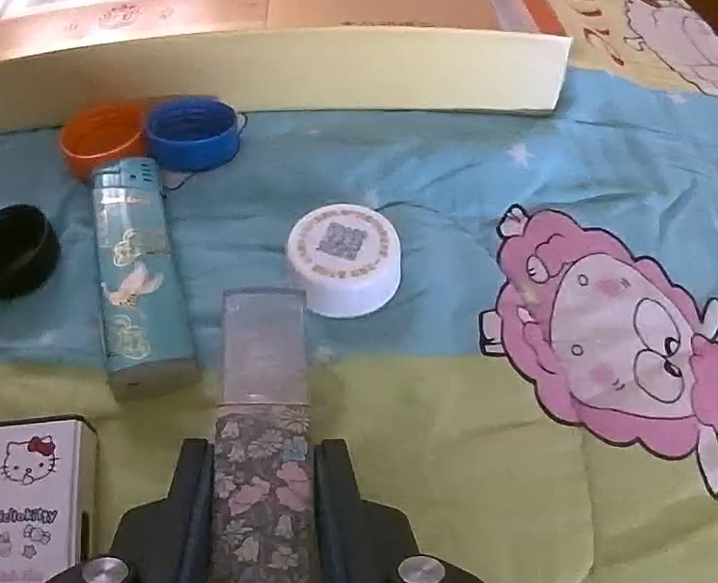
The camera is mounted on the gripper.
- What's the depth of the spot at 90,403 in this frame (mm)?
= 136
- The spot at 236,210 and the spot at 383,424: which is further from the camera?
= spot at 236,210
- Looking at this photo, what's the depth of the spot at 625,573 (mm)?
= 114
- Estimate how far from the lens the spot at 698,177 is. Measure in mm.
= 194
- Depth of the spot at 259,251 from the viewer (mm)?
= 166
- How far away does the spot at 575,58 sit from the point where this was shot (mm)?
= 233
